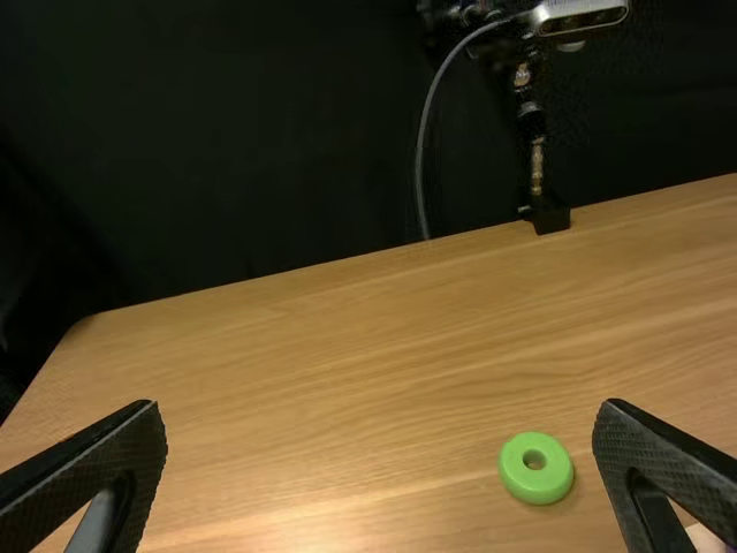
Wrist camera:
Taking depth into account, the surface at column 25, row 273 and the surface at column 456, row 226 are 61.3 cm apart.
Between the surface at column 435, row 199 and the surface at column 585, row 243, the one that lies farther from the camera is the surface at column 435, row 199.
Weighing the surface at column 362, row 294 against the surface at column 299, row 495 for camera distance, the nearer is the surface at column 299, row 495.
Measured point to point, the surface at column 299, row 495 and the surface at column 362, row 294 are 26.1 cm apart.
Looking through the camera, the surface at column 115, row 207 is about 65.5 cm away.
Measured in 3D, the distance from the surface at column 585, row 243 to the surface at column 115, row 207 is 65.3 cm.
